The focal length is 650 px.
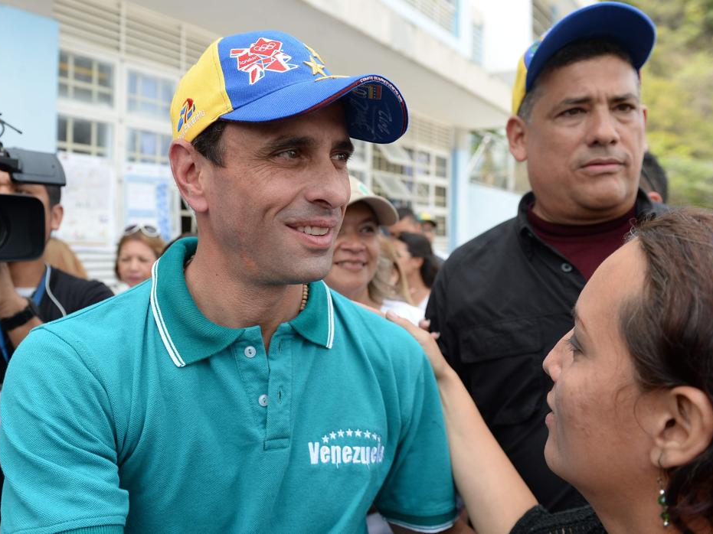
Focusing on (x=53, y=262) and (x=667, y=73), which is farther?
(x=667, y=73)

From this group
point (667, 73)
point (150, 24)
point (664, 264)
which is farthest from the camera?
point (667, 73)

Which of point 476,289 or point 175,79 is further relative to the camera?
point 175,79

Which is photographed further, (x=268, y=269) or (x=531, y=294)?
(x=531, y=294)

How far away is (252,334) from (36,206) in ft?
3.81

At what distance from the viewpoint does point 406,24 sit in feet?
30.0

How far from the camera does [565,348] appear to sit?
4.44ft

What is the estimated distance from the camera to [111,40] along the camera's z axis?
6.46m

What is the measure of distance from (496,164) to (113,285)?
13.0 metres

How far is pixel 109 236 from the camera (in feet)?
20.8

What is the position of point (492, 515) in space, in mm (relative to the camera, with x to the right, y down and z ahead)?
(344, 635, 1684)

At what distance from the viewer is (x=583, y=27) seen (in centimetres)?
209

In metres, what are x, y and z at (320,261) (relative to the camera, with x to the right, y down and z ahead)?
(-0.09, -0.01, 1.52)

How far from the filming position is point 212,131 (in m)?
1.50

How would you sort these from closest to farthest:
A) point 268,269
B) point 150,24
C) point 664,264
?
point 664,264, point 268,269, point 150,24

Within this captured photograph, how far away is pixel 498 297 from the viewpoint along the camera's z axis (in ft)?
7.04

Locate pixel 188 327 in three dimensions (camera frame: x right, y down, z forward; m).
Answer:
(-0.37, 0.13, 1.42)

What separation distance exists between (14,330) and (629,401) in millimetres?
1901

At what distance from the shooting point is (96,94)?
21.0 feet

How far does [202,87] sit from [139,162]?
5.74m

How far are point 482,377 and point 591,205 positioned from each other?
643 millimetres

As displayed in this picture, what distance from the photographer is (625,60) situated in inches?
86.0

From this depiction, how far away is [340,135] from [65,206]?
205 inches
